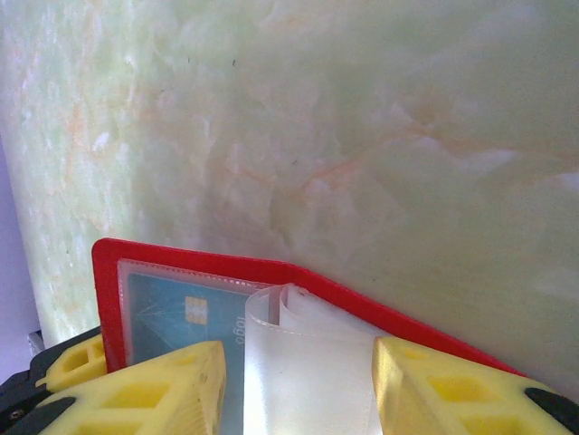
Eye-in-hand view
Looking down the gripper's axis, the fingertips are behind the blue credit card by three centimetres.
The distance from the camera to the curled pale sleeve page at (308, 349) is ten centimetres.
